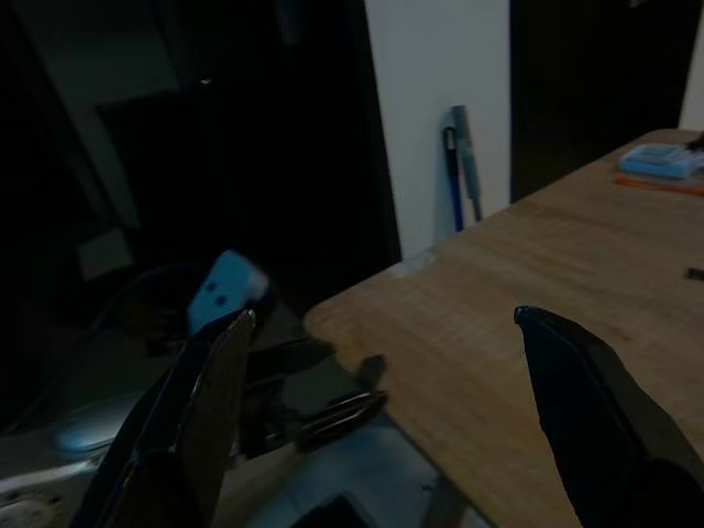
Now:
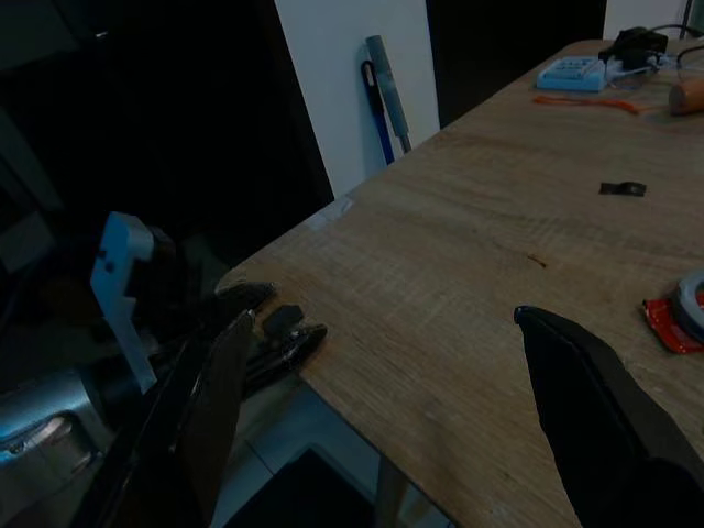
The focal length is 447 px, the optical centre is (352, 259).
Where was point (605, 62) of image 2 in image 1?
[693, 152]
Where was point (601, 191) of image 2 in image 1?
[687, 276]
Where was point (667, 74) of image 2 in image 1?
out of view
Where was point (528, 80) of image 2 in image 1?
[610, 161]
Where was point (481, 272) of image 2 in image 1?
hidden
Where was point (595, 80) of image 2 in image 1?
[680, 168]
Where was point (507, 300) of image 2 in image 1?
hidden
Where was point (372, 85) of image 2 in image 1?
[451, 149]
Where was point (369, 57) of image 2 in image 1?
[452, 124]
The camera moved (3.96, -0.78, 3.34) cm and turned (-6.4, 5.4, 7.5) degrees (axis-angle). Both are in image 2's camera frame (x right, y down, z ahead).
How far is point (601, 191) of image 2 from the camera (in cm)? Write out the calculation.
Same point in image 1: (687, 276)
Lens distortion: small
Corrected for the turn = (687, 276) rotated by (6.4, -5.4, -7.5) degrees = (624, 188)
Parallax in x = 624 - 601 = 23 px
Pixels from centre = 624 - 352 = 272 px
Depth = (focal length * move right - pixels from centre * move ahead) / parallax = (447 * 3.96 - 272 * 3.34) / 23 = (1770.12 - 908.48) / 23 = 861.64 / 23 = 37.5 cm
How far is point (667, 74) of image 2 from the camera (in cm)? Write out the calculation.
Same point in image 1: out of view, so can't triangulate
Depth by eye ~ 50.8 cm
